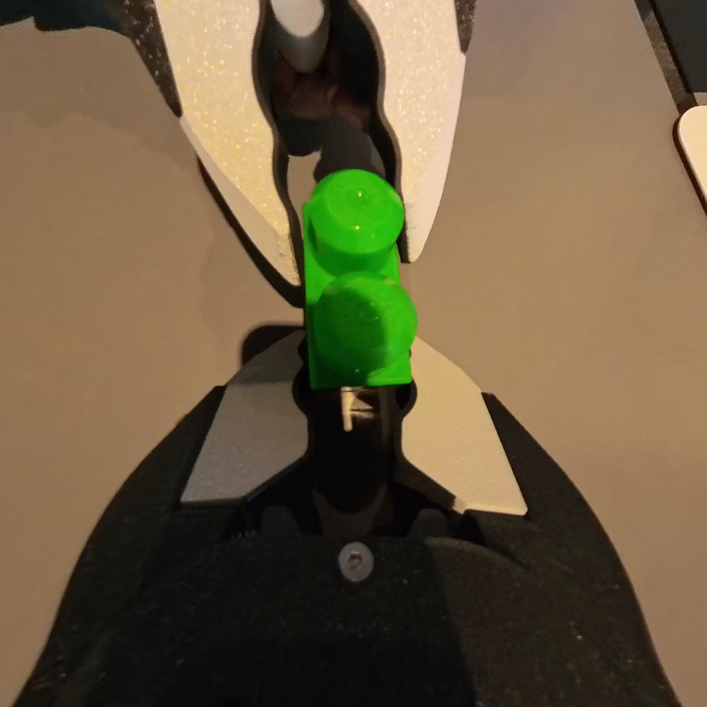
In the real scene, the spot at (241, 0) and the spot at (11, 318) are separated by 15.7 cm, point to point.
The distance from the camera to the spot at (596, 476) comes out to 15.1 cm.
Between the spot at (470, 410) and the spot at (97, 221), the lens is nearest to the spot at (470, 410).
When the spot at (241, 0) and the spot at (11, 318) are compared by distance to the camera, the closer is the spot at (241, 0).
